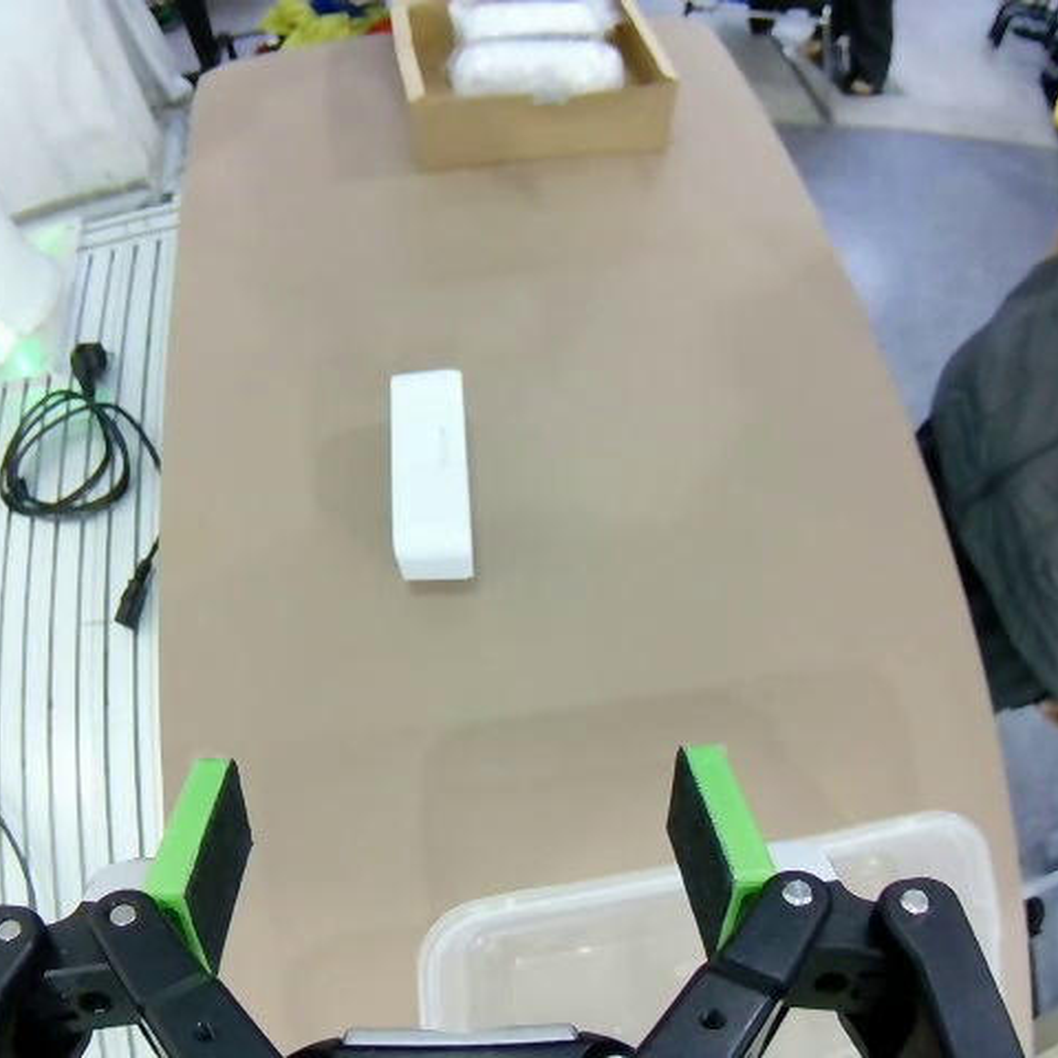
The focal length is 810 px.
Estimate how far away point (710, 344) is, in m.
0.609
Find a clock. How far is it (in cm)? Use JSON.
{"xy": [428, 472], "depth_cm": 50.4}
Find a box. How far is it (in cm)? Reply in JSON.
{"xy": [534, 122], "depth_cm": 64.9}
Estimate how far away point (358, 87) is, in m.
0.752
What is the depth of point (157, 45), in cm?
187.0
